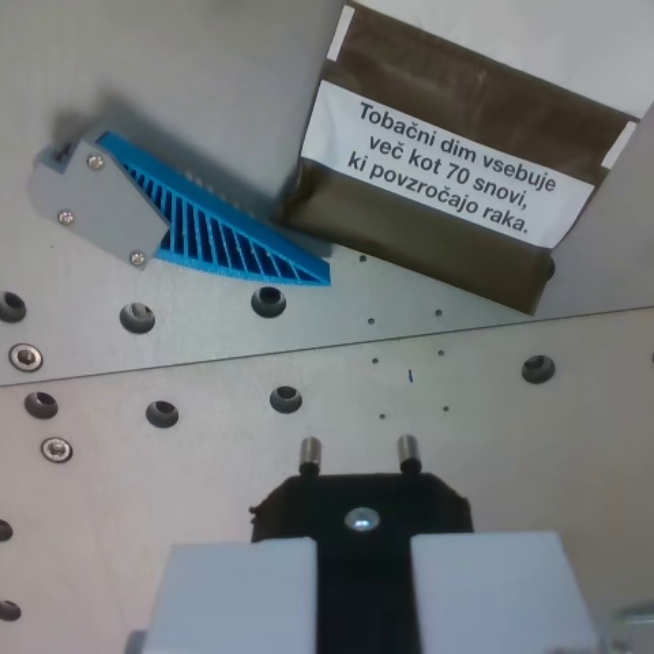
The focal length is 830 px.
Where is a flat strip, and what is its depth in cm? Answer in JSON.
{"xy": [518, 34], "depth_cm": 36.9}
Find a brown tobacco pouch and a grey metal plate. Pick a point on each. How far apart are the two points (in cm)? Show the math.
Brown tobacco pouch: pixel (450, 225), depth ≈ 40.4 cm
Grey metal plate: pixel (613, 450), depth ≈ 48.7 cm
Gap in the image plane ≈ 16.0 cm
Depth gap = 48.7 - 40.4 = 8.3 cm
Total distance = √(gap in the image plane² + depth gap²) = √(16.0² + 8.3²) = 18.0 cm
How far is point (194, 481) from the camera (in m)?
0.491
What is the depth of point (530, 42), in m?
0.371
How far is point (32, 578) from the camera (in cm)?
52.2
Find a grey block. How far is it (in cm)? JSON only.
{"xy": [102, 207], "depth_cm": 37.0}
